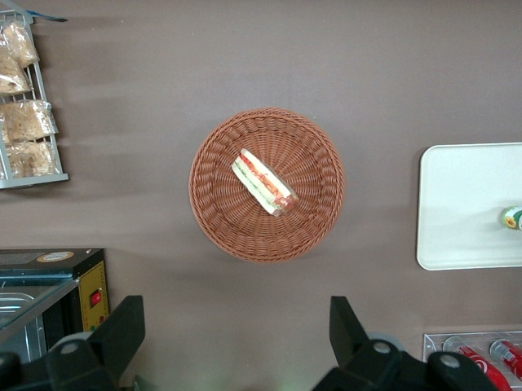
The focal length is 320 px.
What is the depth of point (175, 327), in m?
0.664
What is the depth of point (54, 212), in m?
0.621
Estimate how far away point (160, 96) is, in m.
0.591
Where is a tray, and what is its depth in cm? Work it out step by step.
Location: (470, 181)
Edges: (469, 144), (469, 267)
Size in pixels = 267 - 144 = 123 px
Physical size ≈ 25.4 cm
Distance from the camera = focal length · physical size / size in pixels = 320 · 25.4 / 123 = 66.1 cm
